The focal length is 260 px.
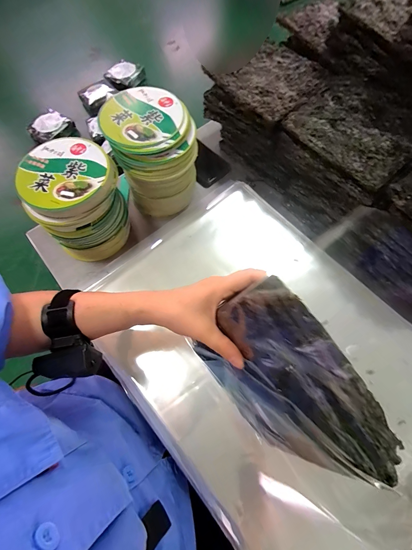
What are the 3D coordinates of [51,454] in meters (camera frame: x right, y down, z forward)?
(-0.133, 0.155, 0.229)

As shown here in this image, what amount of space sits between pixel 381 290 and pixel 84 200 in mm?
522

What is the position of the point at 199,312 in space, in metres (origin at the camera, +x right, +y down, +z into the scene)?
(-0.007, 0.039, 0.277)

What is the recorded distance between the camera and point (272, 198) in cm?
58.1

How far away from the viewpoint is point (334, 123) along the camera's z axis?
45.4 centimetres

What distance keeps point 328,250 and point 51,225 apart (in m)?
0.500

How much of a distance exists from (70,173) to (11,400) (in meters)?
0.304

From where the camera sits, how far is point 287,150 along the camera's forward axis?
48.4 cm

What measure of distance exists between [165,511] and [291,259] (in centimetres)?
43.6

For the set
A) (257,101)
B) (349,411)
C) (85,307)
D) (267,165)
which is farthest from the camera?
(267,165)

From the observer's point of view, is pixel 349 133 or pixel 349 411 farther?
pixel 349 133

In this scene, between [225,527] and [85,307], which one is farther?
[225,527]

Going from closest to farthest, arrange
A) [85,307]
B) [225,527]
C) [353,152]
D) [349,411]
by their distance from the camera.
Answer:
1. [349,411]
2. [85,307]
3. [225,527]
4. [353,152]

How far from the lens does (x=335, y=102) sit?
1.532 feet

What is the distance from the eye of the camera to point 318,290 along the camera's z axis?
19.27 inches

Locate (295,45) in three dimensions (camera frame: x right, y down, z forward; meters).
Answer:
(0.194, -0.496, 0.574)

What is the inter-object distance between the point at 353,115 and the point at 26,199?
0.543m

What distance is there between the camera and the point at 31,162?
39.6 centimetres

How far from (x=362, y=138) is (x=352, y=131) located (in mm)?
21

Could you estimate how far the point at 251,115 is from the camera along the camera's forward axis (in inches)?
19.70

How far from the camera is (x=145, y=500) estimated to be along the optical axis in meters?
0.323

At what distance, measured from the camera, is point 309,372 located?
221 millimetres

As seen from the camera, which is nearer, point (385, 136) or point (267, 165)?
point (385, 136)
